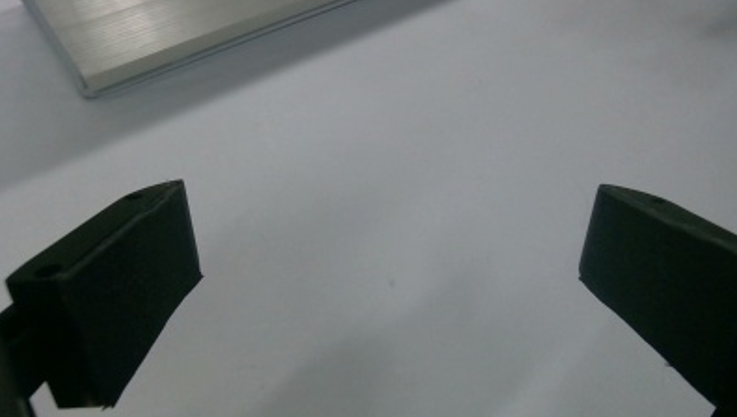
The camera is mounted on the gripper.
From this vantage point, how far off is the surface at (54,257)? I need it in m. 0.062 m
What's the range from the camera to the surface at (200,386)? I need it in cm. 13.5 cm
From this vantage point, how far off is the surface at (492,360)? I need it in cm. 14.4 cm
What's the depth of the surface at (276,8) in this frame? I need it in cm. 27.2 cm
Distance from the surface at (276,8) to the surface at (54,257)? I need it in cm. 25.5 cm
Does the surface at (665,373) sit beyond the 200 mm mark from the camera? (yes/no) No
